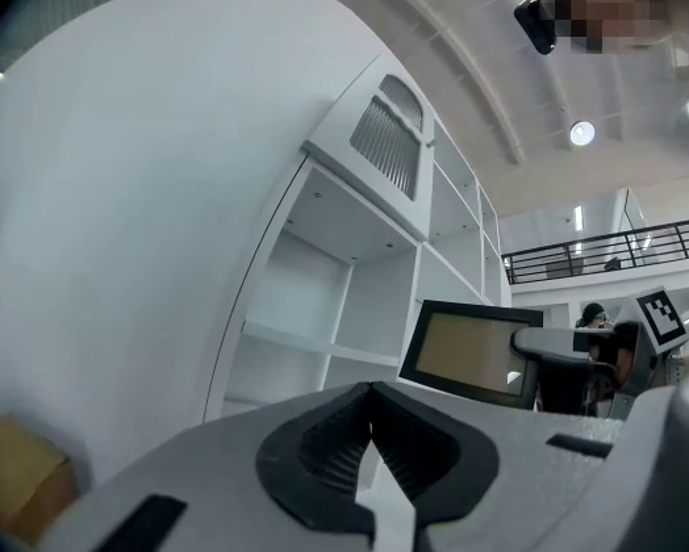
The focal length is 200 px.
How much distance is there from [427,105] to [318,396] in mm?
935

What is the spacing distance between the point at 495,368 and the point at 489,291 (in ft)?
2.77

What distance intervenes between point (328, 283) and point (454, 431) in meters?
0.50

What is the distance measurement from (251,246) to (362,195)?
204 mm

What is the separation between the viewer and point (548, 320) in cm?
248.5

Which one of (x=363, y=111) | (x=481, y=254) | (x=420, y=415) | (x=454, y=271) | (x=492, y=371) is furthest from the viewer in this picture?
(x=481, y=254)

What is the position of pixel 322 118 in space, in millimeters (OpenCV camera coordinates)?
(-41, -261, 285)

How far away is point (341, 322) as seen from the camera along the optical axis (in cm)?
51.6

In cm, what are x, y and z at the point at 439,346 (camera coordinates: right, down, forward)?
(11.5, 8.6, 21.6)

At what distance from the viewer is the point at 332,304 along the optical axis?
1.765ft

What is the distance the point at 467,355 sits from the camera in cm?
18.8

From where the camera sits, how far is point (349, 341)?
1.514ft

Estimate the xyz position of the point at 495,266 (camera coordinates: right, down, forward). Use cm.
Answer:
(75.7, -5.9, 84.1)

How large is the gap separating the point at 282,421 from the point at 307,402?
0.02 m

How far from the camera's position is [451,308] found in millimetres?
232

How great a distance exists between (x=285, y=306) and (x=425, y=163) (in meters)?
0.51

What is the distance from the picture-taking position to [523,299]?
273.4 centimetres

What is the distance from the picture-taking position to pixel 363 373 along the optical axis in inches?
14.70

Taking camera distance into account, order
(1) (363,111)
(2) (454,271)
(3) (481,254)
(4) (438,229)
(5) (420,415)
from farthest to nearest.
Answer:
(4) (438,229), (3) (481,254), (2) (454,271), (1) (363,111), (5) (420,415)

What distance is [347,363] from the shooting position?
1.395 ft

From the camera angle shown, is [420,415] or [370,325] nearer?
[420,415]

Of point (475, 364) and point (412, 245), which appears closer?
point (475, 364)

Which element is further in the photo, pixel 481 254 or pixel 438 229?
pixel 438 229
